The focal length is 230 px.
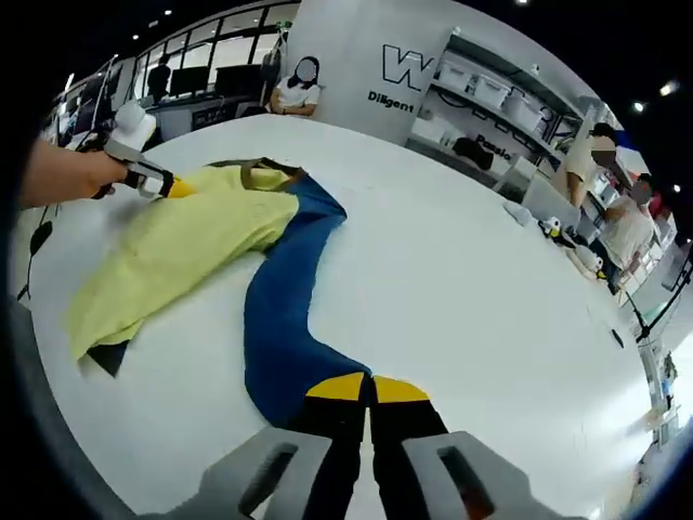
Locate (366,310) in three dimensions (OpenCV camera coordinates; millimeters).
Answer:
(6, 41, 238)

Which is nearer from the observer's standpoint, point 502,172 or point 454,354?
point 454,354

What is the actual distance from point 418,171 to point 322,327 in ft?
2.01

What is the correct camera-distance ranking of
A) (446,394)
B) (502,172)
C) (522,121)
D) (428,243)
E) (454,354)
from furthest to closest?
(502,172) > (522,121) > (428,243) > (454,354) > (446,394)

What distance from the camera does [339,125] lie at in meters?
2.25

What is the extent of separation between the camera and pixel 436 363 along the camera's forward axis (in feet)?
0.70

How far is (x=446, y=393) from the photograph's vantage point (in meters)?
0.19

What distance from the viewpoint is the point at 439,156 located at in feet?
6.67

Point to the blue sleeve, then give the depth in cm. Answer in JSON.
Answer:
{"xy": [288, 298], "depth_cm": 19.7}

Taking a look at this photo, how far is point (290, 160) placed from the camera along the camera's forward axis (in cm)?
46.1

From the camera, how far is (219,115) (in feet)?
4.90

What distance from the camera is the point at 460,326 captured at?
0.838 feet

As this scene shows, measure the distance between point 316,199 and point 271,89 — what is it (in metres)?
2.47

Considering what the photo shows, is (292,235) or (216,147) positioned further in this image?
(216,147)

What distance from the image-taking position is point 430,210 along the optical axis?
1.505 feet

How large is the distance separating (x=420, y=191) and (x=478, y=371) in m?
0.44

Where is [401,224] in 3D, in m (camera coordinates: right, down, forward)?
(0.069, -0.078, 0.379)

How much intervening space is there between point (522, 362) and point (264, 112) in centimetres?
230.3
